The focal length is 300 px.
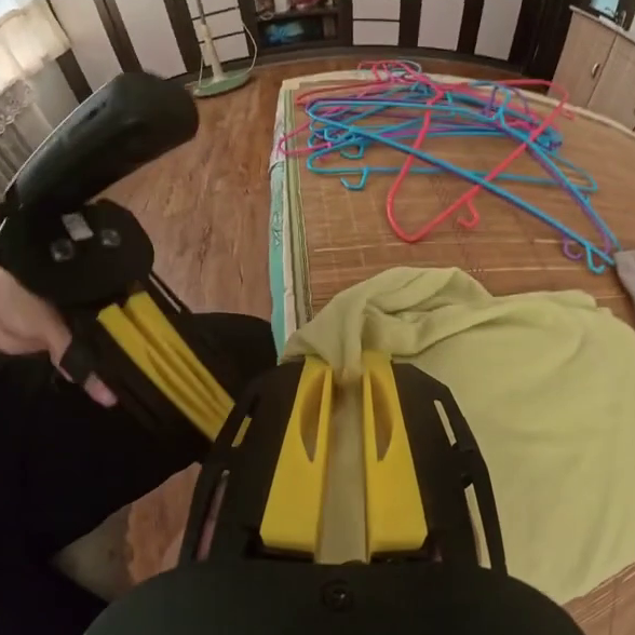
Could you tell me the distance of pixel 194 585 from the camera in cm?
3.9

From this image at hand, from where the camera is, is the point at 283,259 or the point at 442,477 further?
the point at 283,259

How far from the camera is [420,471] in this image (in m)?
0.067

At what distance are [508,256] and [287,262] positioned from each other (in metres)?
0.260

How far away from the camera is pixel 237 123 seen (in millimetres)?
1700

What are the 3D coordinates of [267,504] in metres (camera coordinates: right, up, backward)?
(-0.012, -0.043, -0.061)

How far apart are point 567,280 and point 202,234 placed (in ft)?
4.167

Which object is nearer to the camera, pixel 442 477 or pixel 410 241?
pixel 442 477

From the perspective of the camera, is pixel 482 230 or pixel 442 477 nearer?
pixel 442 477

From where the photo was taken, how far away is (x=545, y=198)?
0.362m

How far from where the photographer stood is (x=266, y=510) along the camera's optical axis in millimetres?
60

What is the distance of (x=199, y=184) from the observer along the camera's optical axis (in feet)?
4.679

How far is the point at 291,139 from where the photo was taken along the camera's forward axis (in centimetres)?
45.2

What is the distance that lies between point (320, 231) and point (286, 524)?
32.7 cm

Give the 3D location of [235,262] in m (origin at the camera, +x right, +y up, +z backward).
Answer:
(-0.311, 0.212, -1.139)

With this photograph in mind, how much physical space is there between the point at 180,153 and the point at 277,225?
1712 millimetres

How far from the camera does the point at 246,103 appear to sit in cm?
184.4

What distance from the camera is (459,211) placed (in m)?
0.351

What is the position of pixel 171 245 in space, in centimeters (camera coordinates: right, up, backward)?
(-63.9, 32.6, -124.4)

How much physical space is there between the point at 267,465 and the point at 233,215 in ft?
4.387

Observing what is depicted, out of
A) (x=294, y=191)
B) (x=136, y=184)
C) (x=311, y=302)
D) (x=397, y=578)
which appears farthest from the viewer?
(x=136, y=184)

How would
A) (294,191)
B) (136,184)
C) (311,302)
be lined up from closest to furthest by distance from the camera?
(311,302)
(294,191)
(136,184)

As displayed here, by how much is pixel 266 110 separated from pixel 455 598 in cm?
223.3
